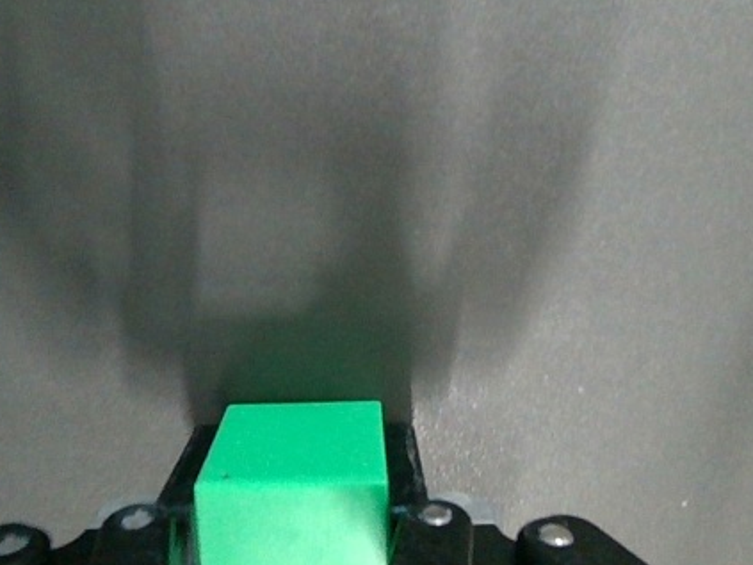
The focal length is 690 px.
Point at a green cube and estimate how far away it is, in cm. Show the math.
Position in the image: (294, 521)
Edge pixels: (194, 530), (386, 525)
Apparent size = √((386 − 194)² + (530 − 525)²) = 192 px
Real size ≈ 3.4 cm
Distance = focal length × real size ÷ apparent size = 690 × 3.4 ÷ 192 = 12.2 cm
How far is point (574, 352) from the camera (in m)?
0.153
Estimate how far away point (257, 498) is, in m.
0.122
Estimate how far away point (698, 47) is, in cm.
13.1
